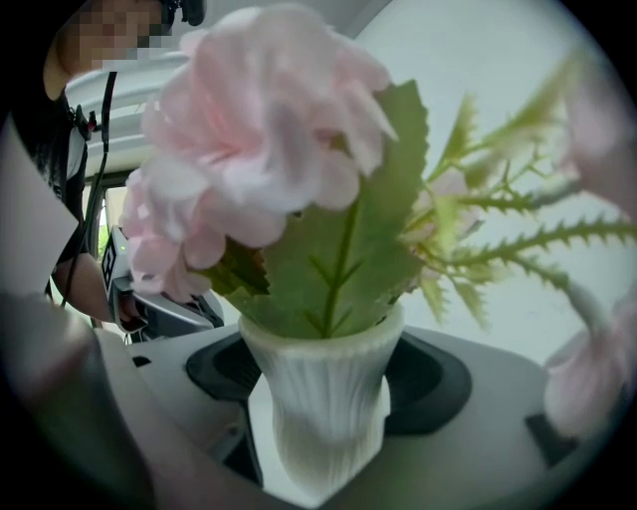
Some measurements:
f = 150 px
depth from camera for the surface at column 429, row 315 32.3 cm.
